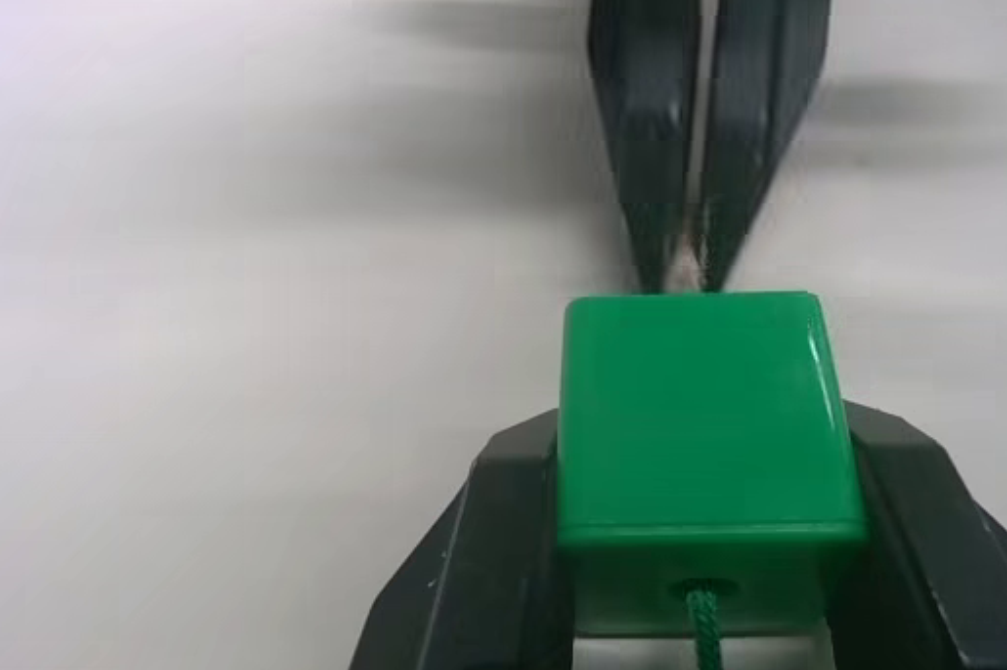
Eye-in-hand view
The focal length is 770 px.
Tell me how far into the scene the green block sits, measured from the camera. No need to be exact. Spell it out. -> Three inches
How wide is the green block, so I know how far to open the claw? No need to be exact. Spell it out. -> One inch
